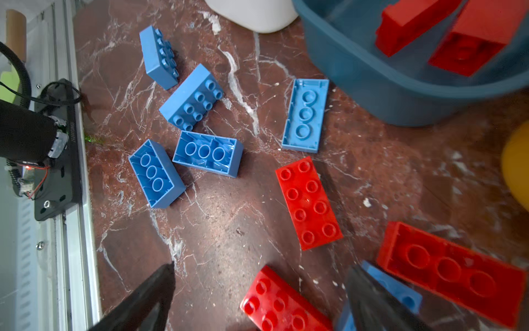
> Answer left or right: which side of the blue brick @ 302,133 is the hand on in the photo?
left
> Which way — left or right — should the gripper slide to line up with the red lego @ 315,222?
right
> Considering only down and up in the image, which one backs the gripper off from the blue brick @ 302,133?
down
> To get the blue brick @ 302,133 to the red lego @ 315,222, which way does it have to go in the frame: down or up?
down
